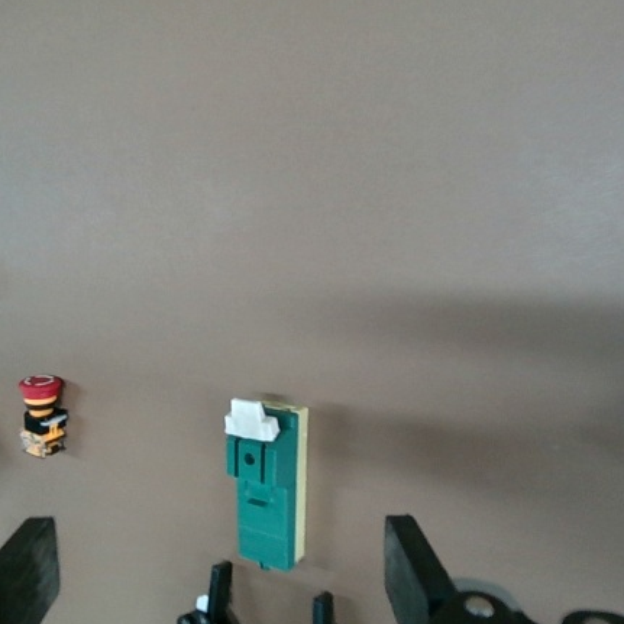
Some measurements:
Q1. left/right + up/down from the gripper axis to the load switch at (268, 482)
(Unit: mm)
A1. You'd move 20 mm to the right and 70 mm down.

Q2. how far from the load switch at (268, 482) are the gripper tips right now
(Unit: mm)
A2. Around 228 mm to the load switch at (268, 482).

